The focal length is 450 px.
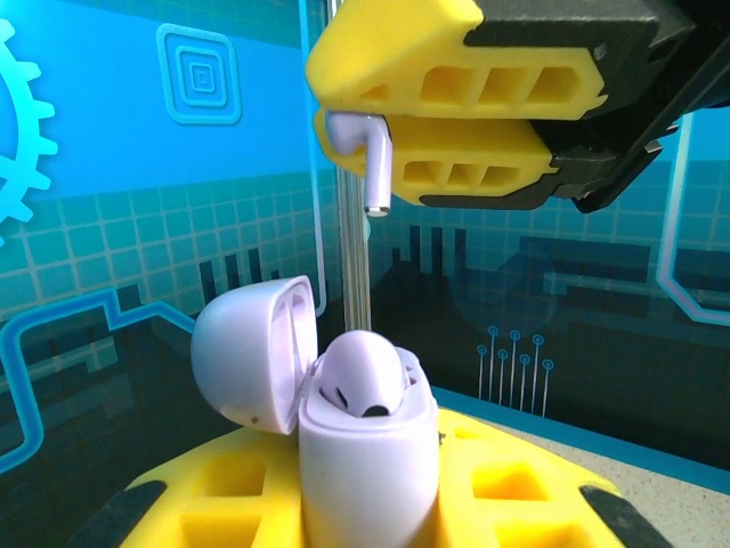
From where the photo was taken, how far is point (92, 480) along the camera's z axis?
0.52 metres

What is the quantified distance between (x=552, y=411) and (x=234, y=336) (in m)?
0.77

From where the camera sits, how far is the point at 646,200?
576mm

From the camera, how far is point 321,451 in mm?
57

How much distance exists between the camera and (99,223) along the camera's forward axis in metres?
0.49

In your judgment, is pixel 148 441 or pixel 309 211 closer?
pixel 148 441

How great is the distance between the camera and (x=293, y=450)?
0.07m

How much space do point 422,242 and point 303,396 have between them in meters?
0.73

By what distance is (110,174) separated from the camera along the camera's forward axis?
0.50 metres

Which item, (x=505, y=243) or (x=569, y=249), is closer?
(x=569, y=249)

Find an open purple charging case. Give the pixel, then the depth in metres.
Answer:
(367, 457), 0.055 metres

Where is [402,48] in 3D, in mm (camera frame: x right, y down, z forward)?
(7, -44, 87)

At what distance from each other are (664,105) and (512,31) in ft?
0.16

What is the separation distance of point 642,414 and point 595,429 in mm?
74

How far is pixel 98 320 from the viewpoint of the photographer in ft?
1.65

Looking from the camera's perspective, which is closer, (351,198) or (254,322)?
(254,322)

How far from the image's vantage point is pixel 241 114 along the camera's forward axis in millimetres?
630

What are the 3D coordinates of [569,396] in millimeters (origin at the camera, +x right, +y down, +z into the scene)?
(325, 195, 700)
